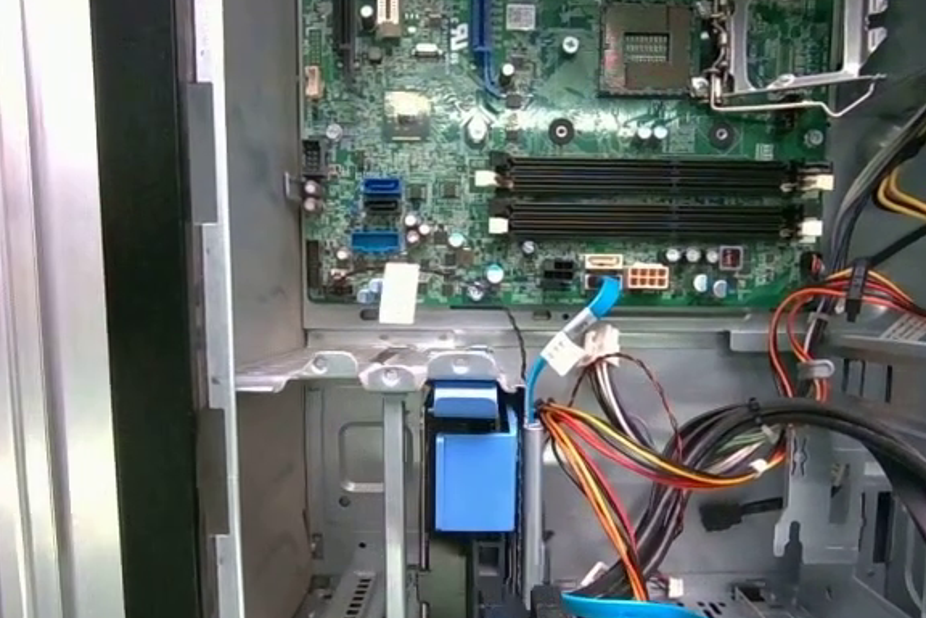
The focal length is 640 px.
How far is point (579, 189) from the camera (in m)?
0.29
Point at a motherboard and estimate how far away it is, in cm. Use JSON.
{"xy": [512, 134], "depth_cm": 29.1}
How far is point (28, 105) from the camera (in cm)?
30.7
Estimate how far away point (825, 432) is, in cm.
26.6
